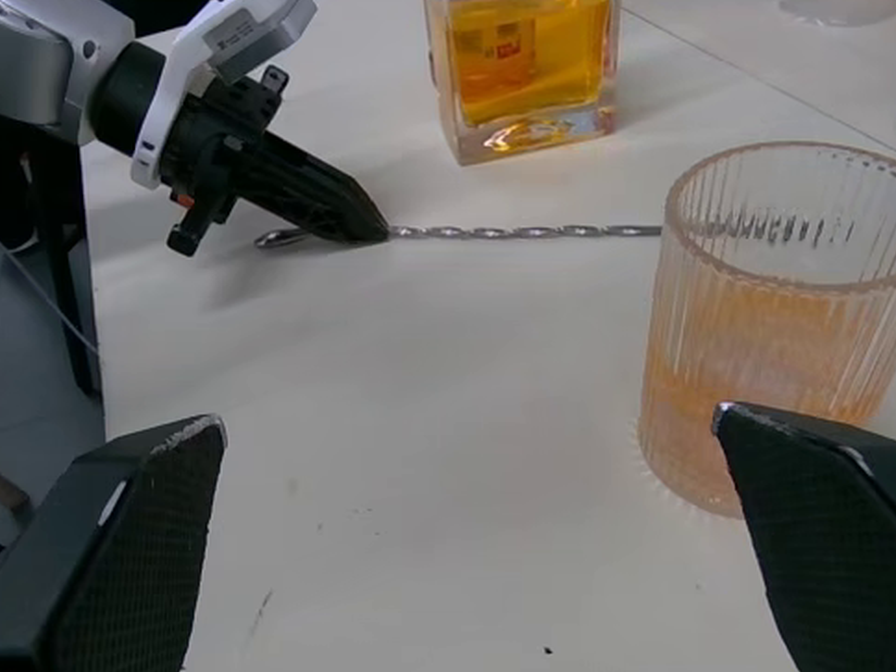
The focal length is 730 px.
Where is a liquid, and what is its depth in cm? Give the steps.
Position in the image: (526, 43)
Endpoints: (452, 64), (606, 34)
Size in the image = sqrt((606 - 452)**2 + (64 - 34)**2) = 157 px
Real size ~ 7.9 cm
Depth = focal length * real size / size in the image = 730 * 7.9 / 157 = 36.7 cm
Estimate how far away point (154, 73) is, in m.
0.313
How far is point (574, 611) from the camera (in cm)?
21.8
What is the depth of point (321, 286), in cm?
34.2
